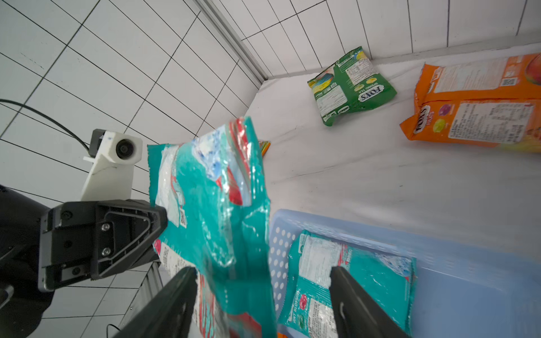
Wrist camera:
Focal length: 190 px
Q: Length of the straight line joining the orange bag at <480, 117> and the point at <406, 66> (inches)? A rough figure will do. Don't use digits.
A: Seven inches
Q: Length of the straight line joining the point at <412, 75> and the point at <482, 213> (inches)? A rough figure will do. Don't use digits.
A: Nine inches
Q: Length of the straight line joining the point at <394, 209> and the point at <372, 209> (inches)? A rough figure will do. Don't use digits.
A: One inch
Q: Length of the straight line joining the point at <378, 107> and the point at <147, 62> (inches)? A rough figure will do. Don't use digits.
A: Twenty-three inches
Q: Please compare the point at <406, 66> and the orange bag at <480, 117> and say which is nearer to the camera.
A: The orange bag at <480, 117>
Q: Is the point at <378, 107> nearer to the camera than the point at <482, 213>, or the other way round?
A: The point at <482, 213>
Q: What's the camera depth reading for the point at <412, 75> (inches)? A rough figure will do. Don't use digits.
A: Thirteen inches
